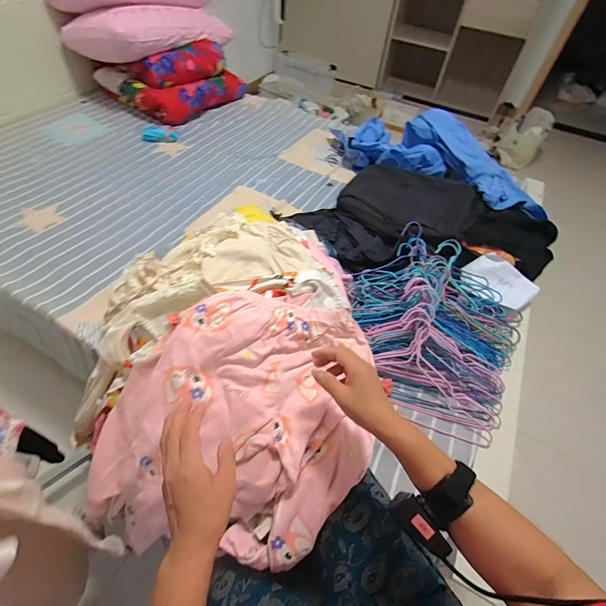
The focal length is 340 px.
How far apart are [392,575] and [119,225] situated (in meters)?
1.184

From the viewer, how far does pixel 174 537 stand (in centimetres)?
33.9

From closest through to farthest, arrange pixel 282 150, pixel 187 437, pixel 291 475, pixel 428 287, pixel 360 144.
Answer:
pixel 187 437 < pixel 291 475 < pixel 428 287 < pixel 360 144 < pixel 282 150

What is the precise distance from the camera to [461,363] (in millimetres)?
816

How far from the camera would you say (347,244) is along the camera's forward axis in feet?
3.560

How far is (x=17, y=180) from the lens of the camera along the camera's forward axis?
4.041 ft

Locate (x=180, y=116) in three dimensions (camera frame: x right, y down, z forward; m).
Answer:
(-0.557, -0.846, 1.534)

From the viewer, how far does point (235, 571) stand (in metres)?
0.510

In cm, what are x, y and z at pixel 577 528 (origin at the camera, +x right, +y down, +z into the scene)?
(100.8, 83.0, 124.5)

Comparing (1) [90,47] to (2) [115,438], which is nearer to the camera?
(2) [115,438]

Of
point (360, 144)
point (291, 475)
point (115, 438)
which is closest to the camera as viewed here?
point (291, 475)

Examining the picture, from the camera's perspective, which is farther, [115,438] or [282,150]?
[282,150]

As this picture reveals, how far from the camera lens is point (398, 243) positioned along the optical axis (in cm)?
100.9

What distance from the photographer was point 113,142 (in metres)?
1.414

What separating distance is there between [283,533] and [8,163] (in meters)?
1.621

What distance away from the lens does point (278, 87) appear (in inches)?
99.24

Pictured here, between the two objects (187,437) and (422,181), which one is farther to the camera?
(422,181)

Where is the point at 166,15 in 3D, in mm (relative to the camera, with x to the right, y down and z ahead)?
(-567, -1190, 1402)

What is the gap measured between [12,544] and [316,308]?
47.2cm

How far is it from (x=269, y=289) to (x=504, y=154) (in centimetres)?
250.9

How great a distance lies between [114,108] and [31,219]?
0.774m

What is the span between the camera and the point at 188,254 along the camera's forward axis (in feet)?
2.141

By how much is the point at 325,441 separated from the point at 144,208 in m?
1.052
